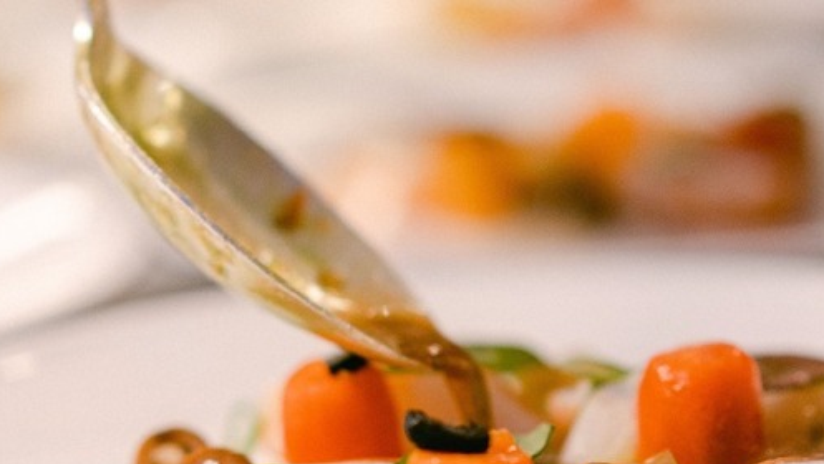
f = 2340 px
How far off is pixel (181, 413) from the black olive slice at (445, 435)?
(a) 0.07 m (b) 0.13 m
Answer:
b
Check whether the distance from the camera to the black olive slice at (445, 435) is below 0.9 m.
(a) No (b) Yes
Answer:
b
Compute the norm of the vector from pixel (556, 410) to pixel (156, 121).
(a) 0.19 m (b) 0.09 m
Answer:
b
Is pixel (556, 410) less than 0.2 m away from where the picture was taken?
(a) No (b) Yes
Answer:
a
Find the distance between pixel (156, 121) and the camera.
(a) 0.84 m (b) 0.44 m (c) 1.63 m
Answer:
b
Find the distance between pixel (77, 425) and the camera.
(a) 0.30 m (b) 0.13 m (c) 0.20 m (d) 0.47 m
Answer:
d
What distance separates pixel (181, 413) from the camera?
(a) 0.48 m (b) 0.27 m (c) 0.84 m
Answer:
a
